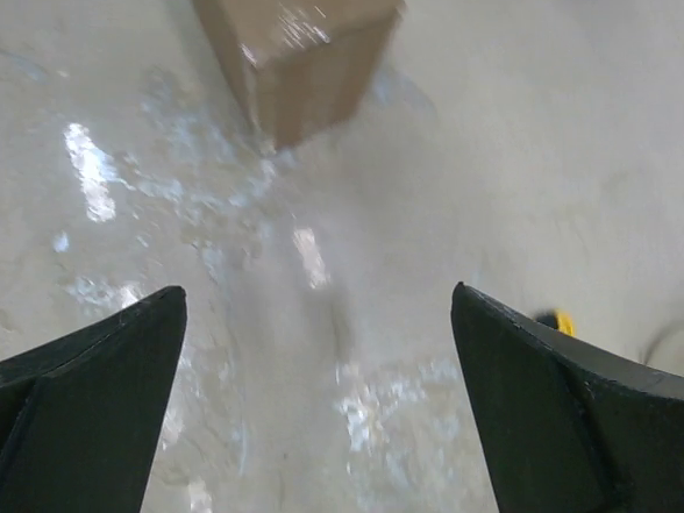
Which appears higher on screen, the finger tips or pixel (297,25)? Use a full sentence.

Pixel (297,25) is higher in the frame.

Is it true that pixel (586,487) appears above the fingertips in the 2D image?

No.

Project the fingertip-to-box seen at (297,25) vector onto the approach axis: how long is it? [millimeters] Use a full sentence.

Projected onto the approach axis, the distance from the fingertips to the box seen at (297,25) comes to 76 millimeters.

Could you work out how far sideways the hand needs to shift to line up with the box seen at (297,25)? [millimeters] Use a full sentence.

The arm's lateral step to align the jaws with the box seen at (297,25) is 7 millimeters to the left.

